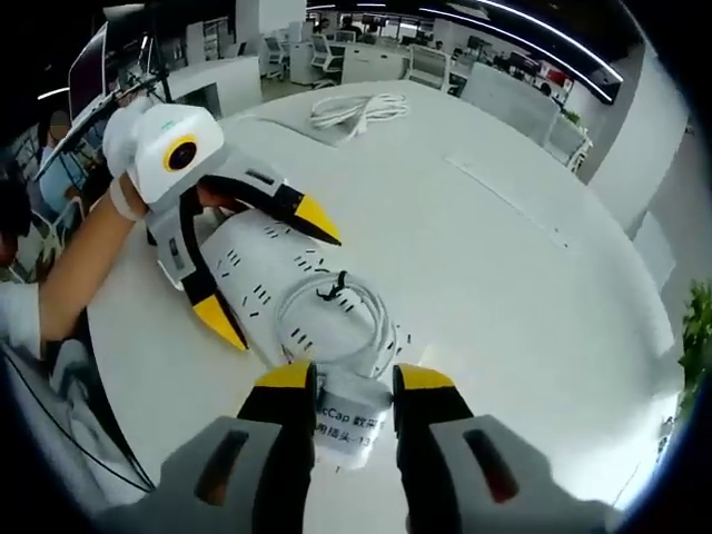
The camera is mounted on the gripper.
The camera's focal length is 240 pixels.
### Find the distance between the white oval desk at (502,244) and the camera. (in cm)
25.5 centimeters

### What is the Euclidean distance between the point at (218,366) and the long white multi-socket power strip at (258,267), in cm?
8.9 centimeters

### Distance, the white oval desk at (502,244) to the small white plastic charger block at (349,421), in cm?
26.8 centimeters

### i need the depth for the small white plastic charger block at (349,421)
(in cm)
9.4 centimeters

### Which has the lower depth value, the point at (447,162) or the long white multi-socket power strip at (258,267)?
The long white multi-socket power strip at (258,267)

